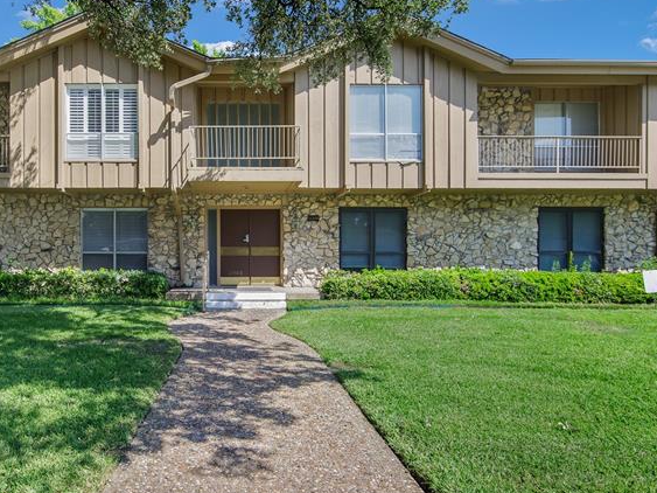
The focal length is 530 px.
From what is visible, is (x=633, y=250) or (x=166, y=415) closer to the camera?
(x=166, y=415)

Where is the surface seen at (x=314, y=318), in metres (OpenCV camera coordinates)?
(-0.32, 1.36, 10.02)

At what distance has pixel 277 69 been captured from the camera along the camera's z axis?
37.0ft

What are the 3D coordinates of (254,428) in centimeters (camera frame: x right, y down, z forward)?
(-64, 154, 441)

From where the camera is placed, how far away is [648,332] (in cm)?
903

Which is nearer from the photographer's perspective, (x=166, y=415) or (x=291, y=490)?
(x=291, y=490)

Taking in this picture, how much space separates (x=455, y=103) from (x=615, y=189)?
4724 millimetres

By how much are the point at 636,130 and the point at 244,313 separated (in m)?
11.5

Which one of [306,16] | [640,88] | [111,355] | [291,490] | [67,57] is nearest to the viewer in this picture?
[291,490]

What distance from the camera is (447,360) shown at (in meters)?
6.61

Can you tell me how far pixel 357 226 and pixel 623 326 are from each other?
6944 millimetres

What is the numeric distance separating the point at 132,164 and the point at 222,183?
7.56ft

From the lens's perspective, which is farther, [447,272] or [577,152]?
[577,152]

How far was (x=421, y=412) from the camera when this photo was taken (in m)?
4.73

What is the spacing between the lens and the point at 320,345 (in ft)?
24.8

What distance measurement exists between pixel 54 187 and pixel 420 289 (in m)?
9.31

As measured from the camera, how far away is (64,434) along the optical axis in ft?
12.4

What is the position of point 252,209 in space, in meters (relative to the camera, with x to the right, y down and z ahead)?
(-2.17, -1.00, 14.56)

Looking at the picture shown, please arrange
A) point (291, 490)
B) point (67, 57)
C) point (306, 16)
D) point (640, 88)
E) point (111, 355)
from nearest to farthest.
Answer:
point (291, 490) < point (111, 355) < point (306, 16) < point (67, 57) < point (640, 88)

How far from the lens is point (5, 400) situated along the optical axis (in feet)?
14.4

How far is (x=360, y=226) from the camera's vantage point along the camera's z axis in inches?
592

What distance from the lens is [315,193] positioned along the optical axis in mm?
14584

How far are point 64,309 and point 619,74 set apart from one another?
14.7 m
